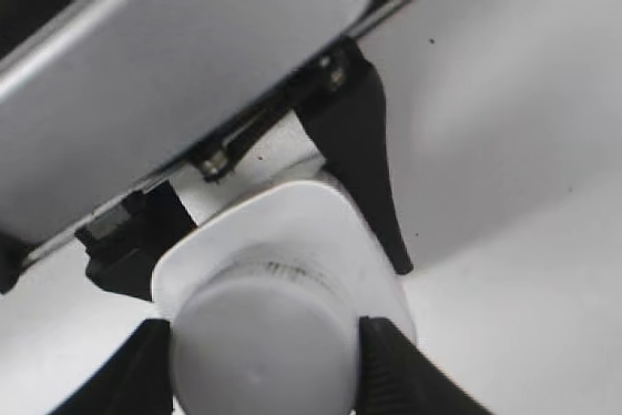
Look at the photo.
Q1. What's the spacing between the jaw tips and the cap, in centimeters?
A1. 2.3 centimeters.

